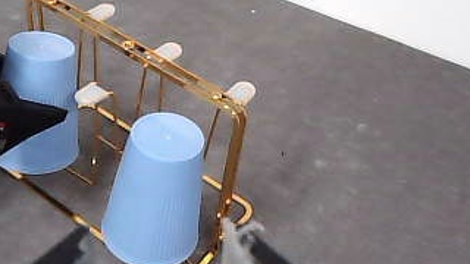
the blue cup located at <152, 214> ahead of fingertips along the gripper's axis (mm): 314
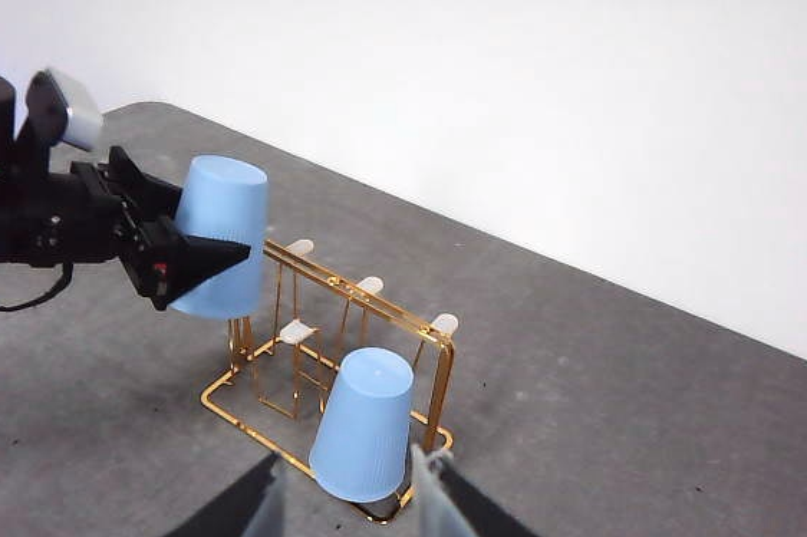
the blue cup located at <358, 453> ahead of fingertips along the gripper's axis (mm): 317
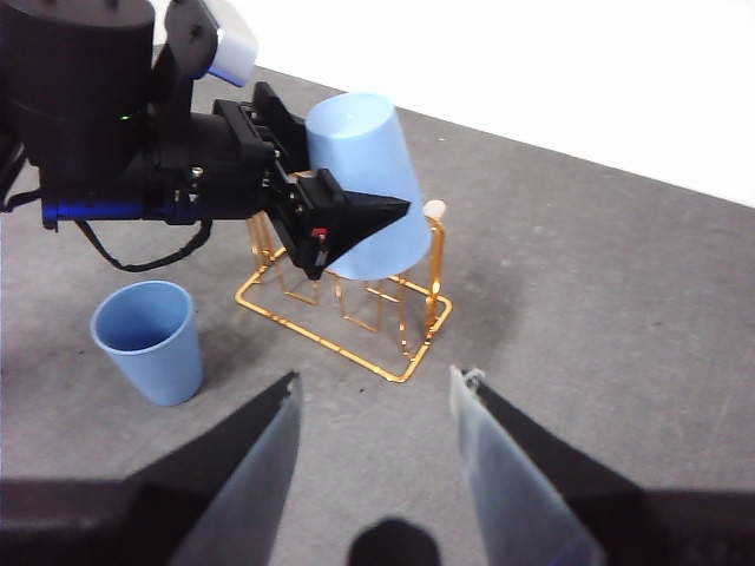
the blue cup located at <143, 324> ahead of fingertips along the gripper's axis (mm): 348
